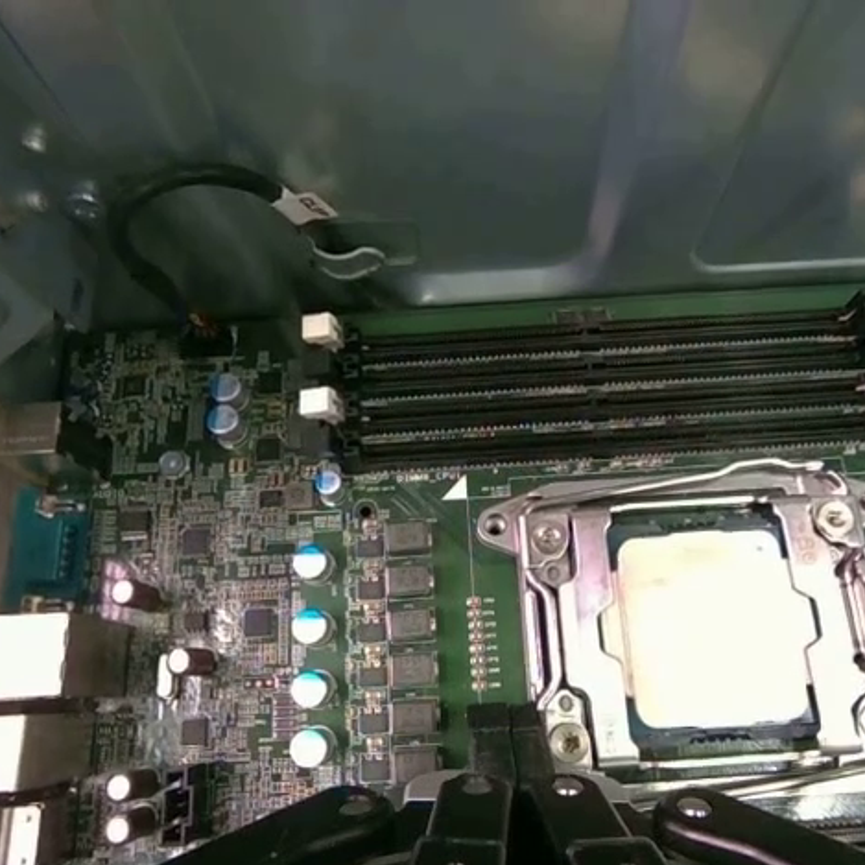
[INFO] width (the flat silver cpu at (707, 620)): 4.4 cm.
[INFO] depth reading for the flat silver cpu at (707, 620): 16.6 cm.
